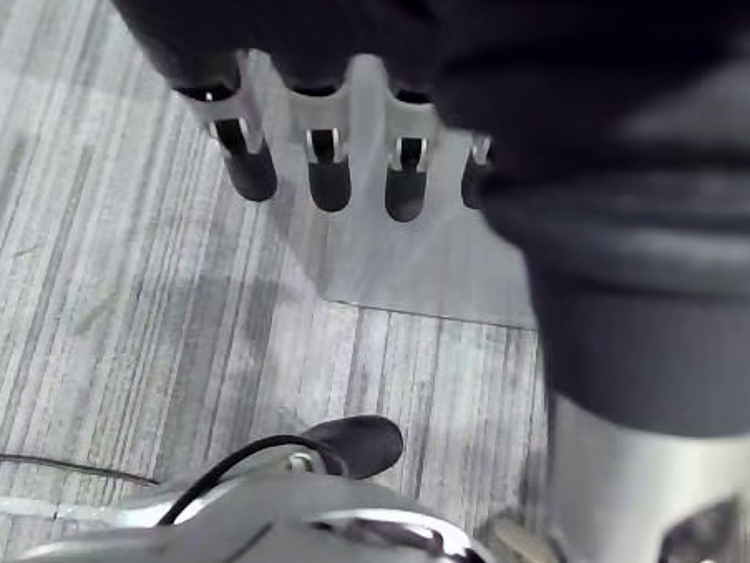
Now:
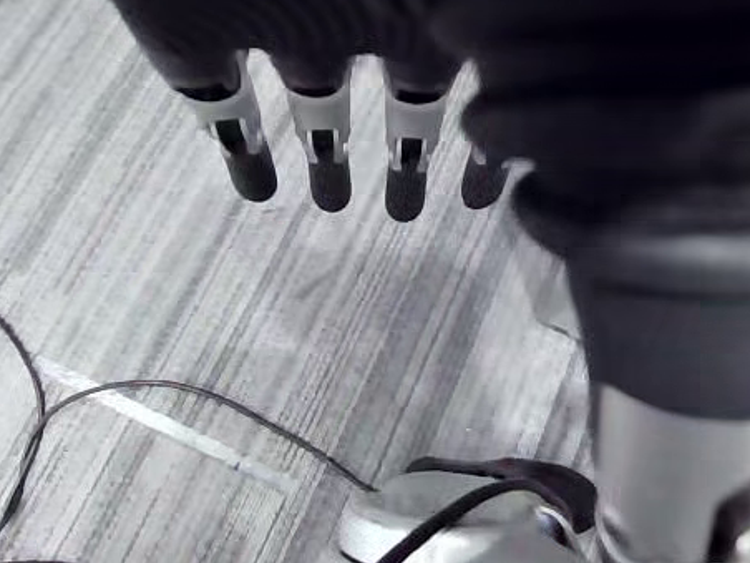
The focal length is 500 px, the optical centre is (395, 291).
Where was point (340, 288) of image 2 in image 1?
[123, 313]
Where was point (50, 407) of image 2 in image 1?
out of view
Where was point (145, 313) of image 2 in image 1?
out of view
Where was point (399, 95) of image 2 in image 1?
on the gripper
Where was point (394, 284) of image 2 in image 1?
[178, 297]
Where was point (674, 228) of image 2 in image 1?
on the gripper
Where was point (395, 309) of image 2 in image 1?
[185, 320]
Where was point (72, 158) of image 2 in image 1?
out of view
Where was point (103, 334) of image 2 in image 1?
out of view
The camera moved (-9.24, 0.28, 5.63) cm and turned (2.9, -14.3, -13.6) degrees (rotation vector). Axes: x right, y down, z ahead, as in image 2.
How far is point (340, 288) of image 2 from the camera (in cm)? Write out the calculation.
In image 1: (123, 313)
Lens distortion: small
Without the rotation = (123, 313) rotated by (-2.9, 14.3, 13.6) degrees = (266, 290)
Shift in x = 266 - 340 = -74 px
Pixels from centre = 266 - 395 = -129 px
Depth = (focal length * move right - pixels from centre * move ahead) / shift = (500 * (-9.24) - (-129) * 5.63) / (-74) = (-4620 - (-726.27)) / (-74) = -3893.73 / (-74) = 52.6 cm
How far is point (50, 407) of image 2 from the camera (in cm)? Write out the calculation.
In image 1: out of view, so can't triangulate
Depth ≈ 51.3 cm
